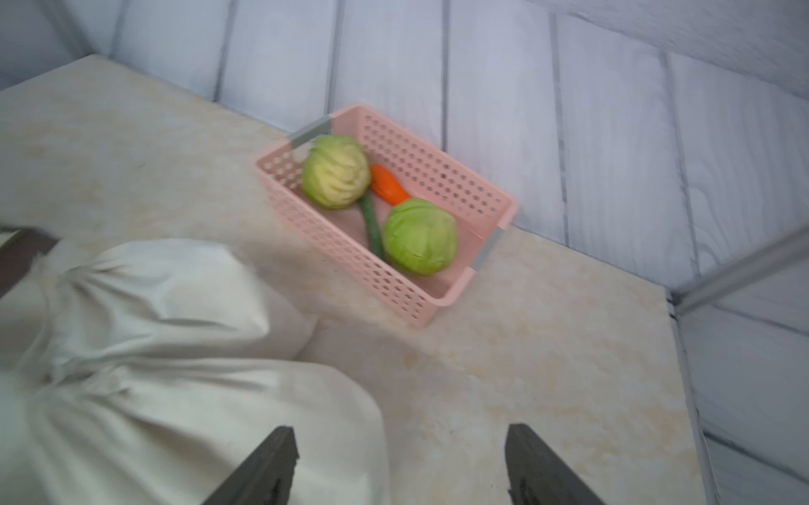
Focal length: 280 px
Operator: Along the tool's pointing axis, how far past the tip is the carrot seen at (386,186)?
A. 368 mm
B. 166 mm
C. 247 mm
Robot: A. 368 mm
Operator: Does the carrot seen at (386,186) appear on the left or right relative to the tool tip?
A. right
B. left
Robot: B. left
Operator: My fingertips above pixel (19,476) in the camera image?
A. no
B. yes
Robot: B. yes
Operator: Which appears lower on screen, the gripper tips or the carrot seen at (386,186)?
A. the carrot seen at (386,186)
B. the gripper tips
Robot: B. the gripper tips
